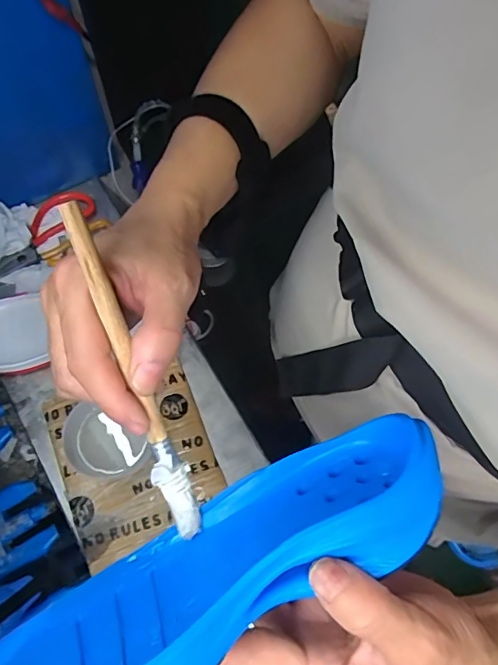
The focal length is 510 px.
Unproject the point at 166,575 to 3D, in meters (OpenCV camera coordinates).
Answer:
(-0.043, 0.127, 0.266)

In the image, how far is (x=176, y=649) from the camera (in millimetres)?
205

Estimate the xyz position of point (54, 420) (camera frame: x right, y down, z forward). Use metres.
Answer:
(-0.241, 0.108, 0.626)

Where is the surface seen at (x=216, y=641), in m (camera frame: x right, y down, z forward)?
(-0.014, 0.132, 0.216)

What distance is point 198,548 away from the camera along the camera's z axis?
10.82 inches

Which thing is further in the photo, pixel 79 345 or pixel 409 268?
pixel 409 268

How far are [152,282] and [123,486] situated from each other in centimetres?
40.9

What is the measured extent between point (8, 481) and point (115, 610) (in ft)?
1.831

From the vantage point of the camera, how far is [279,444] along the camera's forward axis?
3.381ft

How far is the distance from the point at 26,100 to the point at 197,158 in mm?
433

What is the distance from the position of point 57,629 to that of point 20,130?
607mm

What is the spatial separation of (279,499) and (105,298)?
0.472 feet

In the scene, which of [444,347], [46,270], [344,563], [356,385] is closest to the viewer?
[344,563]

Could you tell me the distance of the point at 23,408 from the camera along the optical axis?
636mm

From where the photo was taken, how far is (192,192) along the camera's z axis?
1.014 feet

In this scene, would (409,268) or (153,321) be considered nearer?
(153,321)

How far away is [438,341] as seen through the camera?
0.865ft

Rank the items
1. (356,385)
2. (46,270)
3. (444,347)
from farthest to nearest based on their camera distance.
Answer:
(46,270), (356,385), (444,347)

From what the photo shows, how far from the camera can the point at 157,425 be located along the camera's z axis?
263 mm

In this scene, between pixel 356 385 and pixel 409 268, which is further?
pixel 356 385

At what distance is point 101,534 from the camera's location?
58.9 centimetres

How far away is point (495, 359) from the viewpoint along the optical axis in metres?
0.238

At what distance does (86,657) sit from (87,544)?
1.298ft
